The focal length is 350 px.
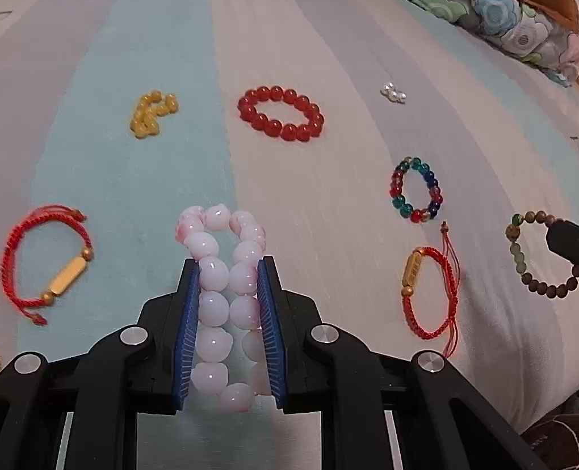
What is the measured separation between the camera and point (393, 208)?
27.6 cm

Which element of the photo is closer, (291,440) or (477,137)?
(291,440)

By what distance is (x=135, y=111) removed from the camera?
0.822ft

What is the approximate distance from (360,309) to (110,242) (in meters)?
0.165

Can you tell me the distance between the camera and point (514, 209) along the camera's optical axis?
0.325m

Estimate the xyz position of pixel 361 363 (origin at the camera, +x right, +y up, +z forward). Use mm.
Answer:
(17, -29, 73)

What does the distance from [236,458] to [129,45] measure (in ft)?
1.298

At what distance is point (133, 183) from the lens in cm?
22.2

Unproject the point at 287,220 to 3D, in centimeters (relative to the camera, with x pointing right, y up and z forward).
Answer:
(-0.1, 1.0, 24.2)

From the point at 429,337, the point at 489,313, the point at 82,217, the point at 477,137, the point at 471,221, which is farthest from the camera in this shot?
the point at 477,137

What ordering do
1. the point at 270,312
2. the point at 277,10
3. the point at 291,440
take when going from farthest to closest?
the point at 277,10, the point at 291,440, the point at 270,312

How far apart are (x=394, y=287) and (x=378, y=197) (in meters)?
0.078

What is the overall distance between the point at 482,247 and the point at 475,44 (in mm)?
631

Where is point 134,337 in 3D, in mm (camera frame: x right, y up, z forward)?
(-35, -25, 73)

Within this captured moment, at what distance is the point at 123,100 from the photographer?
0.262 m

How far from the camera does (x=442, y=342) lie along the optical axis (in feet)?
0.738

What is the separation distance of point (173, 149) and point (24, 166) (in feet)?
0.392

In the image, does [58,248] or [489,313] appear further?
[489,313]

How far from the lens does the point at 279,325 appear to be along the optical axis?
0.086 meters

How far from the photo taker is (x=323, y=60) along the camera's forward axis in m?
0.380

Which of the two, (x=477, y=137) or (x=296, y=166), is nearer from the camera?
(x=296, y=166)

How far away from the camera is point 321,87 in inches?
13.45

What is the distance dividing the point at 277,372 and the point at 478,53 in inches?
31.37
